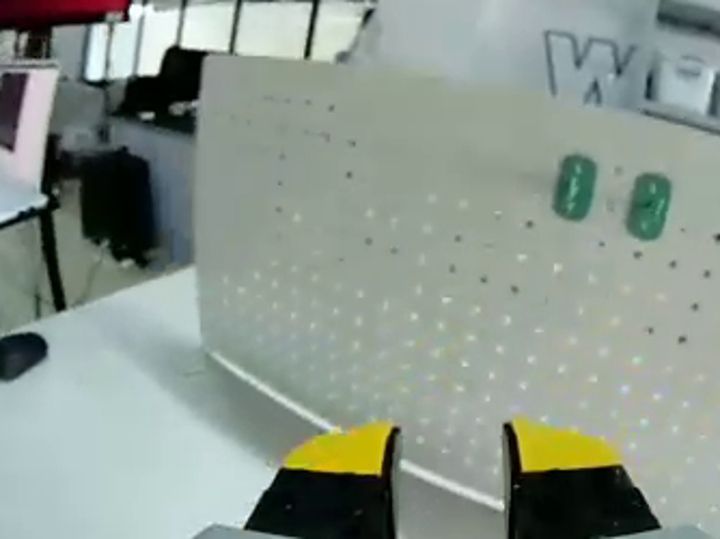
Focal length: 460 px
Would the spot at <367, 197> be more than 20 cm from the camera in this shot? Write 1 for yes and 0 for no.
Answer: 1
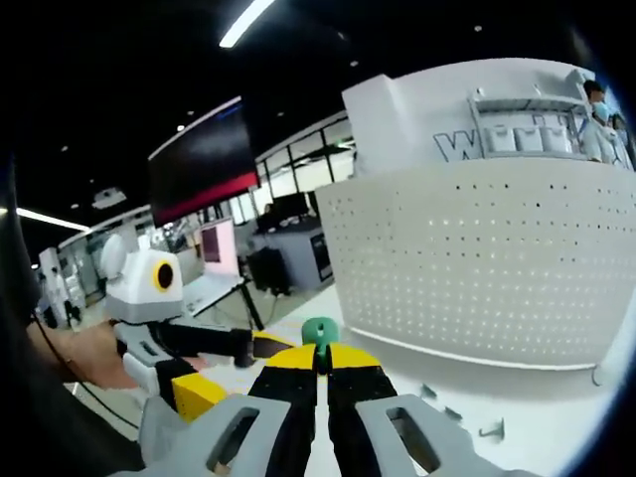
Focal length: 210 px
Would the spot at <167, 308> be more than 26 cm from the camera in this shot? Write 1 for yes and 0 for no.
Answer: 0
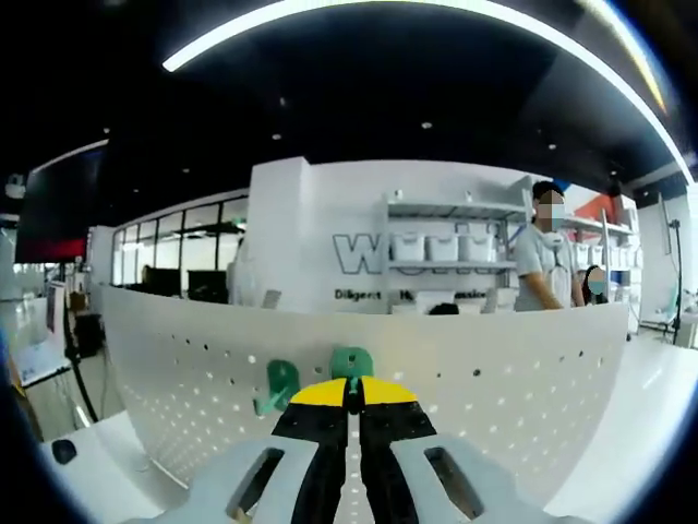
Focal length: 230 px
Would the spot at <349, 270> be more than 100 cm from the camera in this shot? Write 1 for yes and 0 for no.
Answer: 1
